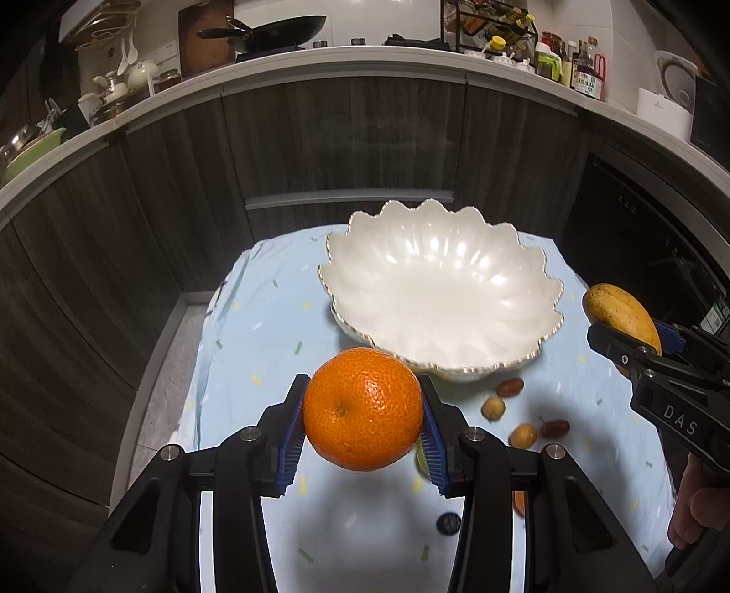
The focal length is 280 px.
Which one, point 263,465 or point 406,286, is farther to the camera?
point 406,286

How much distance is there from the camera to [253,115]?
519mm

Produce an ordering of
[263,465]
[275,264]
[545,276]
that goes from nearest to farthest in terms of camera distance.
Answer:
[263,465] < [545,276] < [275,264]

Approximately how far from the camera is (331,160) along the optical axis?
0.628 meters

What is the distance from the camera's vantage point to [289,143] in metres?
0.587

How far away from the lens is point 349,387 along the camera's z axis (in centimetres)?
9.0

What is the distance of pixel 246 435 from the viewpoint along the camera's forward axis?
71 millimetres

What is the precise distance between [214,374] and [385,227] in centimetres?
28.8

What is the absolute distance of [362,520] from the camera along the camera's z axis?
0.593 feet

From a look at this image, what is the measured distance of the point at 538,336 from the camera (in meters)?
0.244

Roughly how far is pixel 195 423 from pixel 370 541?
193mm

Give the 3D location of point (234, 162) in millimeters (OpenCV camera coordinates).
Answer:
(-332, -387, 606)

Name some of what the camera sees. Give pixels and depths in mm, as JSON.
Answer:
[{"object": "orange", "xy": [363, 408], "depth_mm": 86}, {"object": "cloth", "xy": [255, 329], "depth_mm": 314}]

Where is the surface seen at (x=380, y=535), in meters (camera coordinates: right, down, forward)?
(0.014, 0.179, 0.171)

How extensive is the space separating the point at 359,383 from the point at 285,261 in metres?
0.339

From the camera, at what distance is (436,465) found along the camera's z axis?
0.236 feet

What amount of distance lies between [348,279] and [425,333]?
109 mm

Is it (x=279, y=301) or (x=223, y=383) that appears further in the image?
(x=279, y=301)
